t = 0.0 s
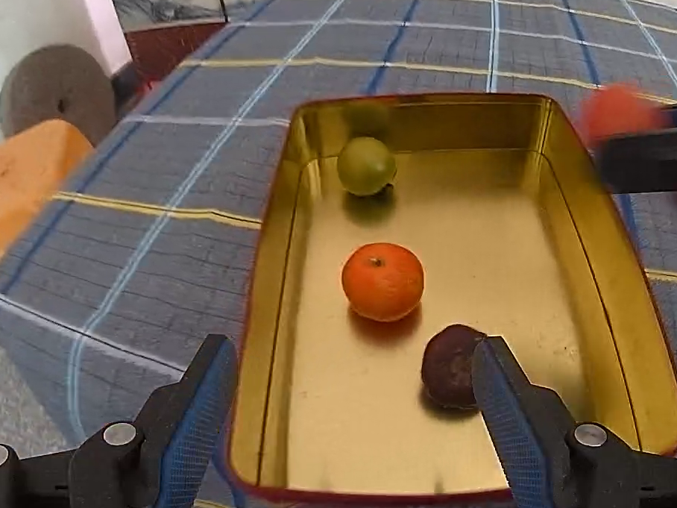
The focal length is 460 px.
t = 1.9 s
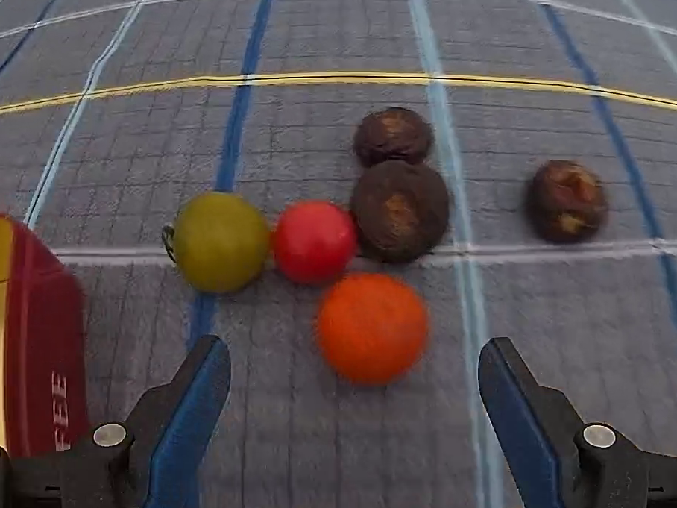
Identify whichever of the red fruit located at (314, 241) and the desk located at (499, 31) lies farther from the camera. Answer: desk
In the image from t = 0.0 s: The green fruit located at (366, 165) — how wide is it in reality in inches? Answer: 1.5
